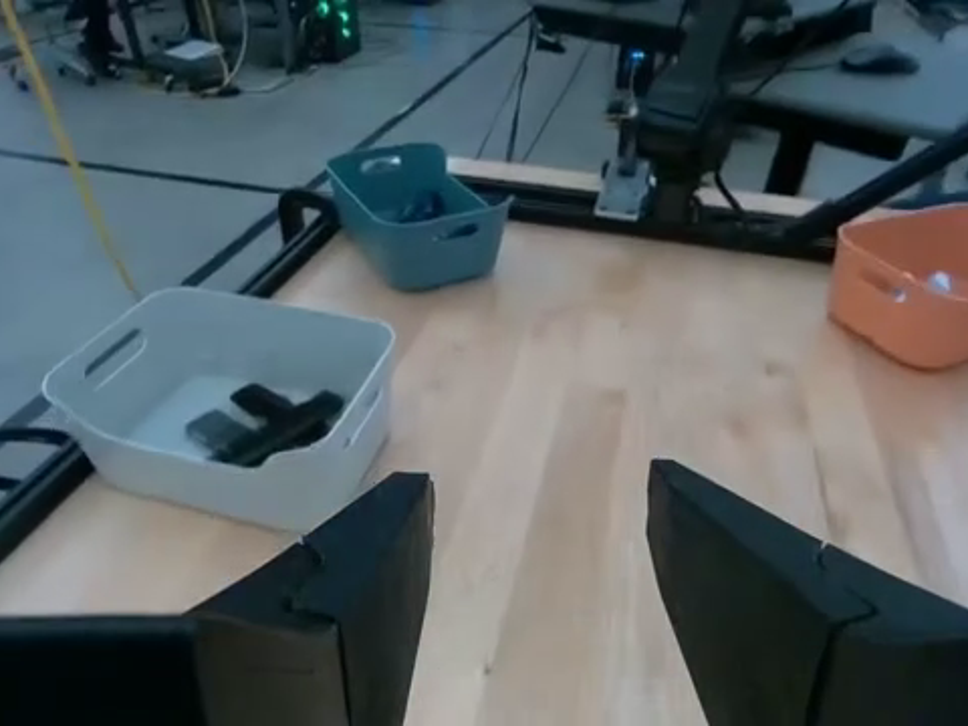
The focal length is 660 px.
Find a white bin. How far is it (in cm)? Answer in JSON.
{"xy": [196, 343], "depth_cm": 50.8}
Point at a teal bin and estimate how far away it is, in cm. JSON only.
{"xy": [428, 253], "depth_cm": 61.2}
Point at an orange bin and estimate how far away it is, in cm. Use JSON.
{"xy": [948, 255], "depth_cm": 64.2}
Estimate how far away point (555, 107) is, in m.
3.83
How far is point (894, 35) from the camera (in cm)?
129.9
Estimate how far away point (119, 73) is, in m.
4.11
